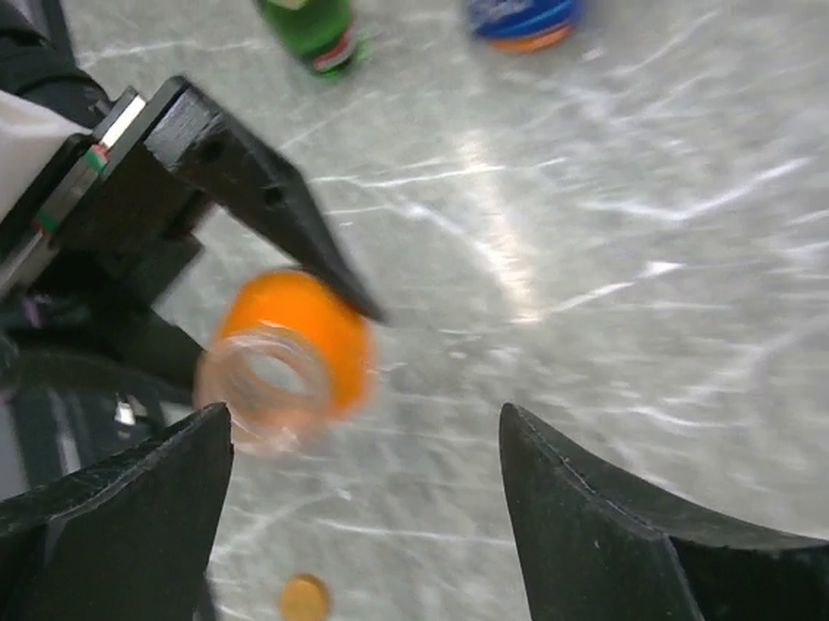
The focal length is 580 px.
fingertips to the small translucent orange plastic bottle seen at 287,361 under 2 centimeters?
no
